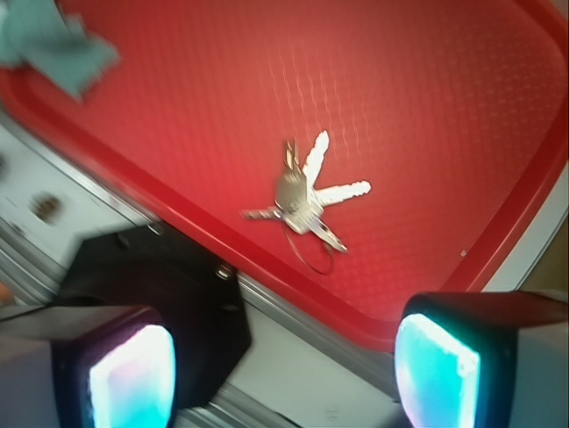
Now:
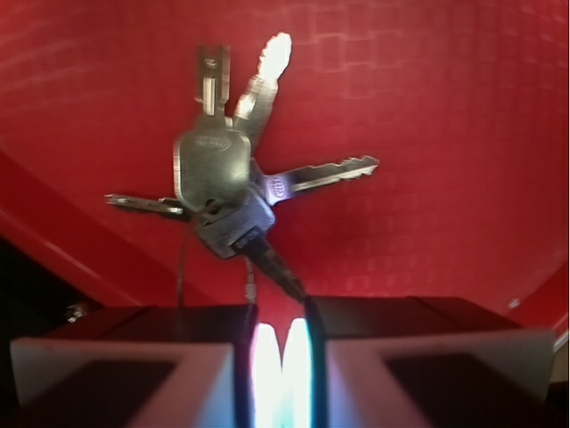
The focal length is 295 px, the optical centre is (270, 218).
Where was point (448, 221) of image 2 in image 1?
[410, 209]
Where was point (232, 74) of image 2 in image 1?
[299, 152]
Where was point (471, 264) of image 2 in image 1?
[430, 232]
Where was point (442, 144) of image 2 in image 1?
[396, 171]
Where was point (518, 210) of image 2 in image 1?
[447, 199]
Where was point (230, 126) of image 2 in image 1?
[300, 172]
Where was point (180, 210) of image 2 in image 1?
[278, 215]
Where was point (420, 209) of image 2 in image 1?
[394, 204]
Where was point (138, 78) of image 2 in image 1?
[258, 157]
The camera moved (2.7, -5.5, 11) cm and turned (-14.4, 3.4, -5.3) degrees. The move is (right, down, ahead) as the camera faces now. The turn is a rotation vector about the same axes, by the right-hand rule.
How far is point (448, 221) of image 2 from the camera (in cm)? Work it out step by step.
In image 1: (410, 209)
Lens distortion: small
With the camera's turn undone = (410, 209) rotated by (14.4, -3.4, 5.3) degrees = (397, 147)
Parallax in y = 147 - 221 = -74 px
Pixels from centre = 147 - 218 = -71 px
Depth = (focal length * move down - pixels from centre * move ahead) / parallax = (295 * (-5.5) - (-71) * 11) / (-74) = (-1622.5 - (-781)) / (-74) = -841.5 / (-74) = 11.4 cm
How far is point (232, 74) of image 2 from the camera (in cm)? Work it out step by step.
In image 1: (299, 152)
Lens distortion: small
With the camera's turn undone = (299, 152) rotated by (14.4, -3.4, 5.3) degrees = (293, 71)
Parallax in x = 293 - 232 = 61 px
Pixels from centre = 293 - 270 = 23 px
Depth = (focal length * move right - pixels from centre * move ahead) / parallax = (295 * 2.7 - 23 * 11) / 61 = (796.5 - 253) / 61 = 543.5 / 61 = 8.9 cm
